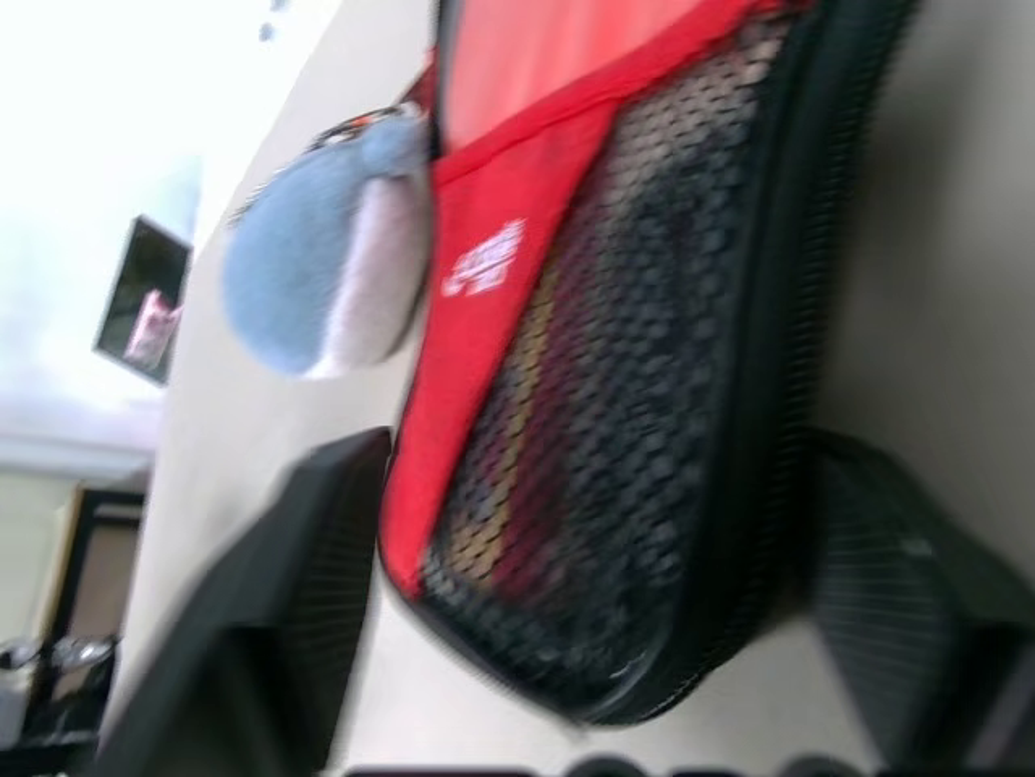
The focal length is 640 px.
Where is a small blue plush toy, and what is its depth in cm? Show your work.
Pixel: (325, 267)
Endpoints: (327, 133), (327, 376)
Apparent size = 376 - 133 = 243 px
Actual size ~ 8.2 cm
Depth = focal length * actual size / apparent size = 640 * 8.2 / 243 = 21.6 cm
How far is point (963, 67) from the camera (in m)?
0.099
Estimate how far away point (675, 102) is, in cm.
10.1
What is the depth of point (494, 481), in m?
0.122
